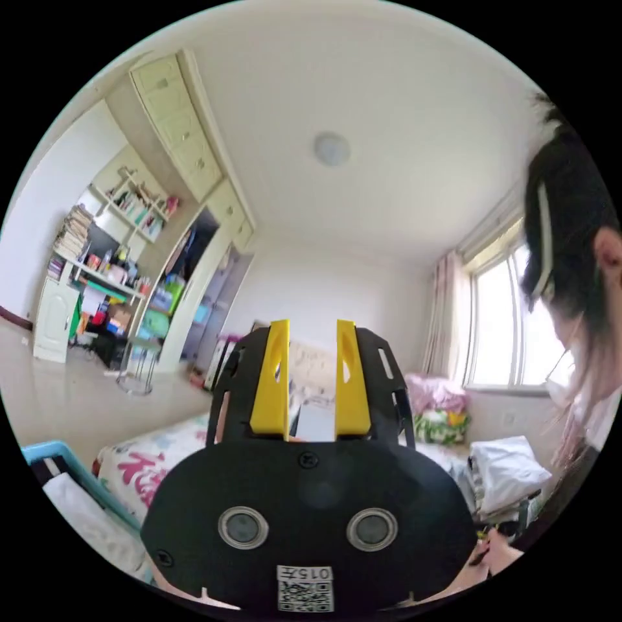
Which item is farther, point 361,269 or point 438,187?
point 361,269

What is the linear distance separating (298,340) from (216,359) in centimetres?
128.0

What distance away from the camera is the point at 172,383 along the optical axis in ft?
6.57

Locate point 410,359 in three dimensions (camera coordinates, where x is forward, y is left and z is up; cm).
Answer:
(265.4, -154.4, -66.5)

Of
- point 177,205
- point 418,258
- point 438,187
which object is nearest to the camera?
point 438,187

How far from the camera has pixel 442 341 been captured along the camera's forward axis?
6.955 feet

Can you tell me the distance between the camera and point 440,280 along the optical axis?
2.47m

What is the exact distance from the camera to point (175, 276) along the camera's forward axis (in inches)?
81.13

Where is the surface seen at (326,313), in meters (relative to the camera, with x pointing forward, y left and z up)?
(2.924, -0.200, 0.073)

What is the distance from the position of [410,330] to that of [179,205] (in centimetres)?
421.6

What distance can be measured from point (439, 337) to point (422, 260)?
4.779 ft

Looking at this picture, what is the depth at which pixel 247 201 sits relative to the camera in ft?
9.16

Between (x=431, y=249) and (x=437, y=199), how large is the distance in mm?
997

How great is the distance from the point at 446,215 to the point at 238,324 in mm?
3557

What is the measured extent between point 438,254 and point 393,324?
1.44 metres

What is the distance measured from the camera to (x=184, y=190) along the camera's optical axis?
1810 millimetres

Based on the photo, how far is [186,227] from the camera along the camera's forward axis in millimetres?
1895

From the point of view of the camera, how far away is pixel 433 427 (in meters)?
1.26

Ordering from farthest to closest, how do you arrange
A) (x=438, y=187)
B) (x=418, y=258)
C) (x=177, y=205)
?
(x=418, y=258), (x=177, y=205), (x=438, y=187)

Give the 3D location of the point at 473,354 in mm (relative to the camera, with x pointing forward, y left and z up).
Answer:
(1789, -2062, -476)

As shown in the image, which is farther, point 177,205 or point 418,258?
point 418,258

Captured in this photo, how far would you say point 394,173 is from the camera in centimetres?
162.4
